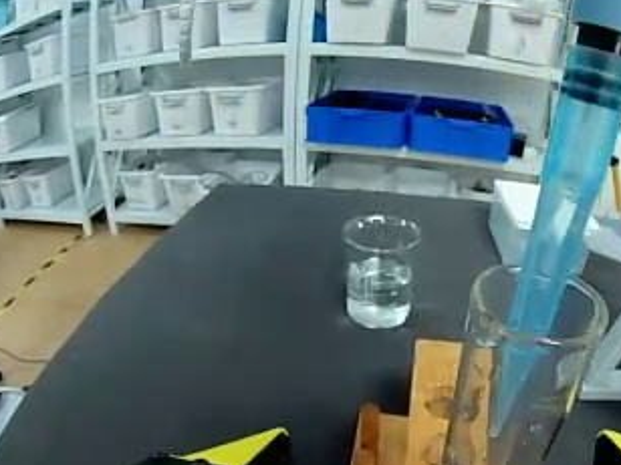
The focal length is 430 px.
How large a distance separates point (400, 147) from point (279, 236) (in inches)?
50.28

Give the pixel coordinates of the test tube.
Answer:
(490, 439)

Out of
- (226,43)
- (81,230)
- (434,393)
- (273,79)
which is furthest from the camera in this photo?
(81,230)

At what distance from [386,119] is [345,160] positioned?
0.542 metres

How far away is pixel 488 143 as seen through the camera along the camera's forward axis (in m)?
1.567

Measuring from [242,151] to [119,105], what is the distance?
2.404 ft

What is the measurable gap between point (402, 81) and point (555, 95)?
0.797 metres

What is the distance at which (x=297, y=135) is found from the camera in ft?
6.051

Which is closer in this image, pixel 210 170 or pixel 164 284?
pixel 164 284

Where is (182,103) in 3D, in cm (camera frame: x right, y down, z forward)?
(-64.9, -61.7, 194.2)

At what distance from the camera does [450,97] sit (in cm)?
208.7

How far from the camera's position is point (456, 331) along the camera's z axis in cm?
35.3

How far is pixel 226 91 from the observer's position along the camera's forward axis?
6.051 ft

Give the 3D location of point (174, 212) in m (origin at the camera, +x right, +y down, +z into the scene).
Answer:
(-0.743, -0.122, 2.223)

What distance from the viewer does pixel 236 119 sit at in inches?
75.02

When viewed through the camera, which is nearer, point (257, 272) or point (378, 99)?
point (257, 272)

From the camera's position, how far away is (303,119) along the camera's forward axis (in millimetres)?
1808

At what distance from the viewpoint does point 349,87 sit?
2216 mm
